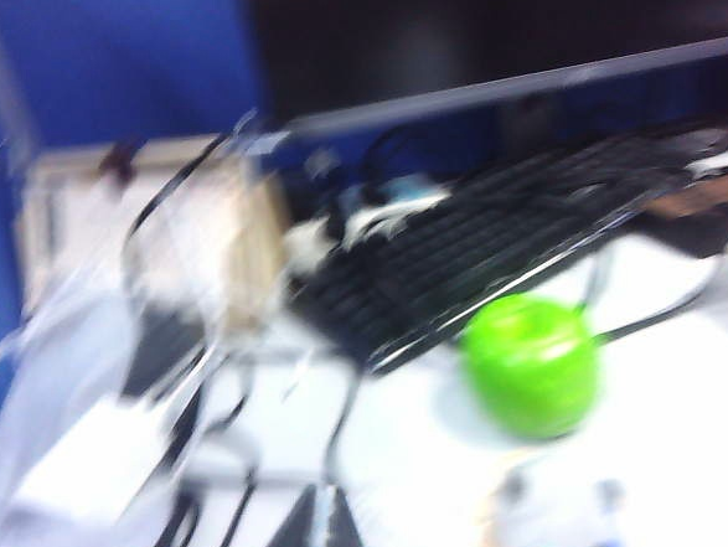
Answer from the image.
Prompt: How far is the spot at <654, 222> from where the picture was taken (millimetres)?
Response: 509 millimetres.

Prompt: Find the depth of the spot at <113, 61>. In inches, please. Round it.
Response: 23 inches.

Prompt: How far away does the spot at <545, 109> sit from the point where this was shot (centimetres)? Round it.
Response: 64 centimetres.

